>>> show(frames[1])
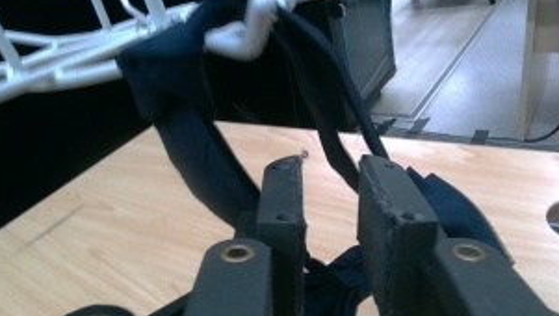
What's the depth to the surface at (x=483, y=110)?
About 1615 mm.
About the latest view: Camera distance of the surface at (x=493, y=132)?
About 1468 mm.
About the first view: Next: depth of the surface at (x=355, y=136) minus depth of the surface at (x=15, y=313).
About 95 mm.
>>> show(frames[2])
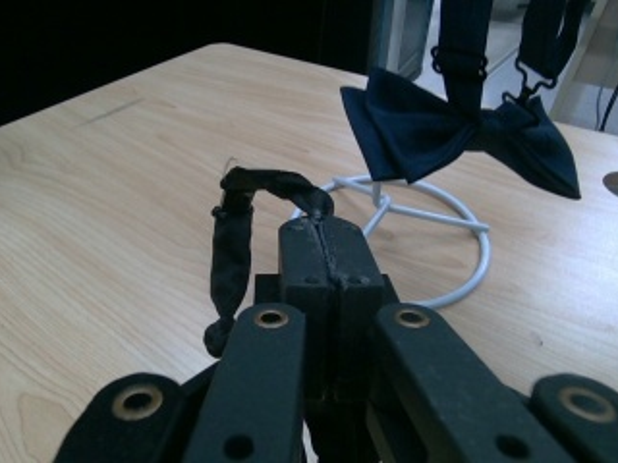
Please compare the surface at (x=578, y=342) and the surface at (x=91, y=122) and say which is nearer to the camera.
The surface at (x=578, y=342).
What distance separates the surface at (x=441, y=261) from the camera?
About 281 mm.
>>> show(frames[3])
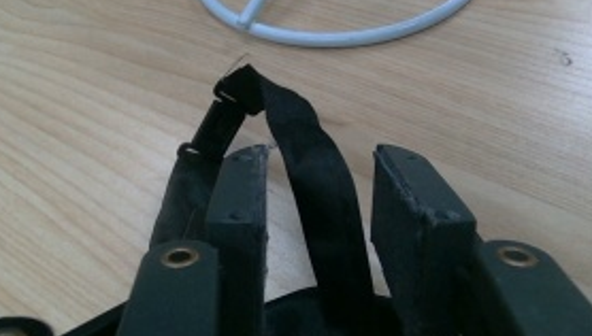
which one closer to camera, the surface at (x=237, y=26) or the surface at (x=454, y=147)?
The surface at (x=454, y=147).
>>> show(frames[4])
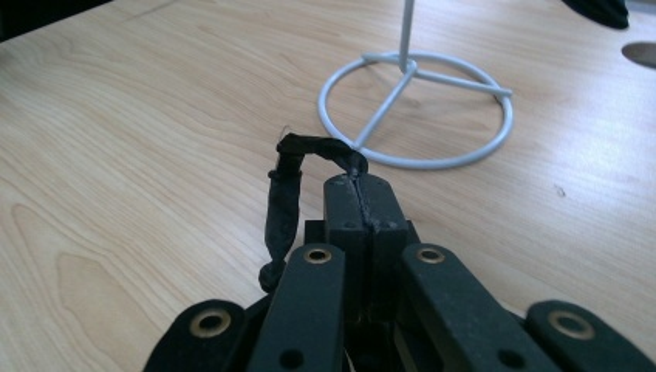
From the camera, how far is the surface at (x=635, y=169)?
About 195 mm.
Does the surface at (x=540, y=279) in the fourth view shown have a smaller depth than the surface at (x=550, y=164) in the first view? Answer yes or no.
Yes.
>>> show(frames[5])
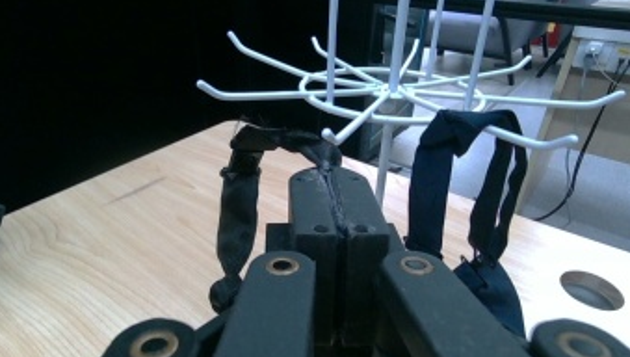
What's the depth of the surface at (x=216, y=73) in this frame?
About 1350 mm.
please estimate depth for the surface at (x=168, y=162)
About 559 mm.
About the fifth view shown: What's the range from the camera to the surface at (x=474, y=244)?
About 220 mm.
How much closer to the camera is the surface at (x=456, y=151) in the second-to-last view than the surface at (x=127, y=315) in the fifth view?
121 mm.
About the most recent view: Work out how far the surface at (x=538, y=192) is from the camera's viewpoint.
About 1708 mm.
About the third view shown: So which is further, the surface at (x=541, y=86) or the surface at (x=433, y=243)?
The surface at (x=541, y=86).
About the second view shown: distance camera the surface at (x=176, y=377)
About 215 mm.
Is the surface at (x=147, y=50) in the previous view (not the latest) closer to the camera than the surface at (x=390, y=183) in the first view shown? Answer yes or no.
No.
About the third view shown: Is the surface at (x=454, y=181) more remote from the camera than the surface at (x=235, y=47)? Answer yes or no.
No.
